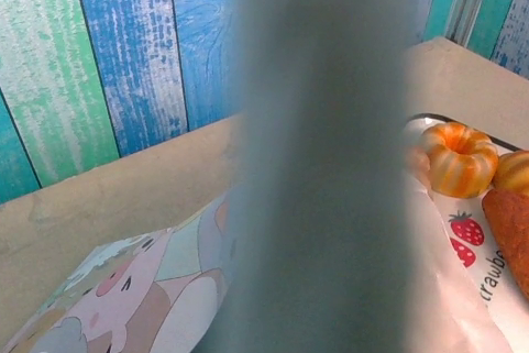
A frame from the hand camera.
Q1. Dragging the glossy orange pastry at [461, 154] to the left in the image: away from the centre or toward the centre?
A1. toward the centre

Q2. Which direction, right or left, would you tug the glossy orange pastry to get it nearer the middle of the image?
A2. left

